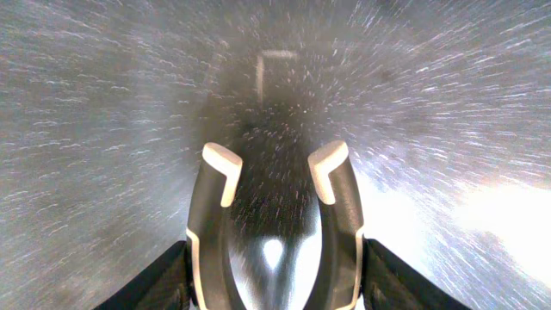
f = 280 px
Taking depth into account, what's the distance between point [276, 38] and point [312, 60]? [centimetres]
1.8 cm.

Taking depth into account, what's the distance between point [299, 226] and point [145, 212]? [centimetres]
7.0 cm.

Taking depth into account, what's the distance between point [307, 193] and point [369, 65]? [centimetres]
6.3 cm.

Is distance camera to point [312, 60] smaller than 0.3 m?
Yes.

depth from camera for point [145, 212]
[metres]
0.126 m.

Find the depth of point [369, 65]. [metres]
0.123 m.

